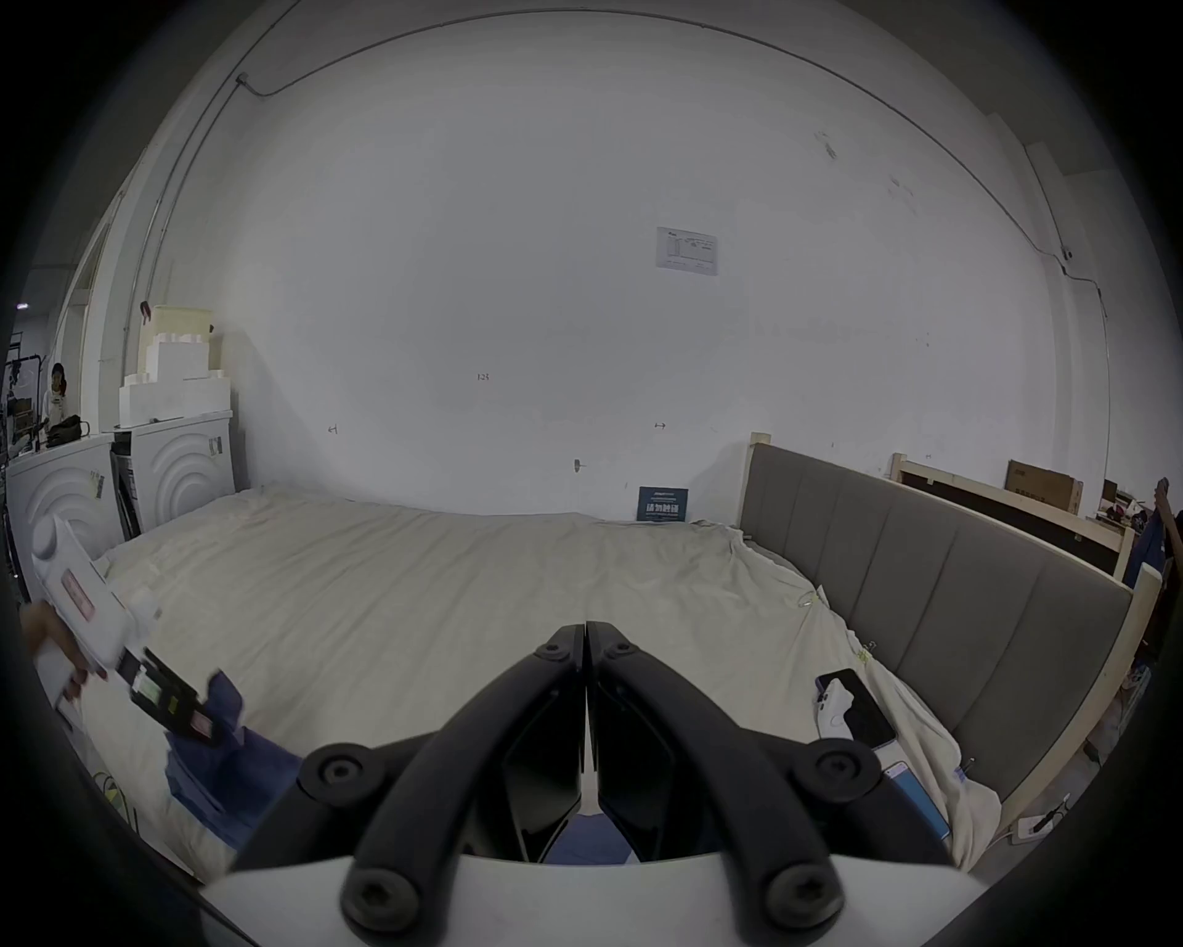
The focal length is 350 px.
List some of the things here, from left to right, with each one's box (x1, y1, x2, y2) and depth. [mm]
dark blue sign: [636, 486, 688, 522]; 1214 mm
white paper notice: [657, 228, 717, 275]; 1029 mm

